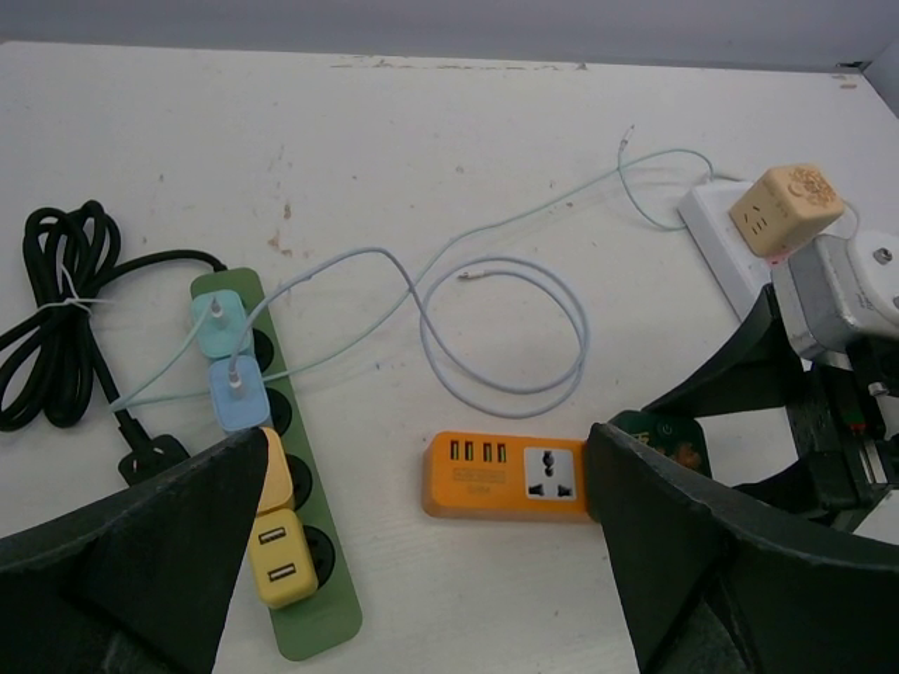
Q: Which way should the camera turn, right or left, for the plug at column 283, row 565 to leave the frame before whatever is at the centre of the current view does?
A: right
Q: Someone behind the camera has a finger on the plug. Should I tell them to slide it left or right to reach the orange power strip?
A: right
